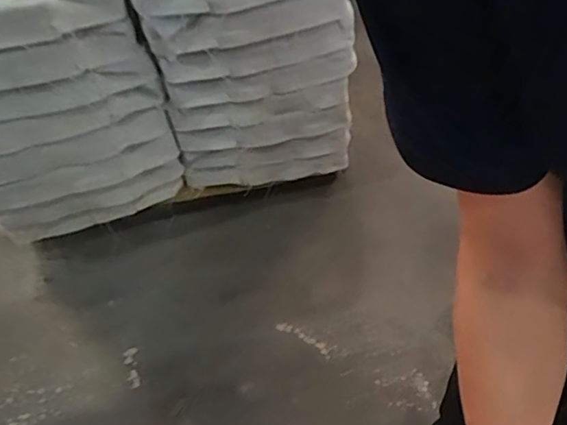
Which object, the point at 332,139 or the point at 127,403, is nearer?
the point at 127,403

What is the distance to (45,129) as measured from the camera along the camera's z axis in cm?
158.5

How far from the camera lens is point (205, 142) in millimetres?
1641

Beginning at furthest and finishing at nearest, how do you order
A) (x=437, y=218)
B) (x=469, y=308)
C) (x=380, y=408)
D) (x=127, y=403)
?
(x=437, y=218)
(x=127, y=403)
(x=380, y=408)
(x=469, y=308)

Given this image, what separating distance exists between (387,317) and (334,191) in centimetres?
51.7

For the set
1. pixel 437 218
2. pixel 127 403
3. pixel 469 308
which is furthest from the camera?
pixel 437 218

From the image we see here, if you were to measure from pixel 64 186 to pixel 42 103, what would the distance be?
0.842ft

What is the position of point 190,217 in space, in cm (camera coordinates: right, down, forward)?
(-28.4, 2.2, 179.3)

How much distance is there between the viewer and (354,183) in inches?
72.05

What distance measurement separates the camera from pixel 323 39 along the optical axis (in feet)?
4.595

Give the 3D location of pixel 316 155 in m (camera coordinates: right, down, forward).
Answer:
(0.108, -0.168, 1.649)

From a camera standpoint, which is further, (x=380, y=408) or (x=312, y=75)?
(x=312, y=75)

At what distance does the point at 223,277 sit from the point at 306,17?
0.782 metres

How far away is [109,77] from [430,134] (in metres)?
1.381

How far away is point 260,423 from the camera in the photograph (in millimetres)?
1341

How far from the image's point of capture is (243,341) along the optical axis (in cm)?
150.9

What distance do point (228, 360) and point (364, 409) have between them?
0.395m

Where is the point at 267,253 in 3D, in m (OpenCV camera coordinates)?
(-0.040, 0.132, 1.715)

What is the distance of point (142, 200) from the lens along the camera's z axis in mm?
1758

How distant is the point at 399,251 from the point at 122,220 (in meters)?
0.873

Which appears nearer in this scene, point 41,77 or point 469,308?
point 469,308

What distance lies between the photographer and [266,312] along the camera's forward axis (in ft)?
5.125

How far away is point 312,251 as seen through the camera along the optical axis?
1.674 meters
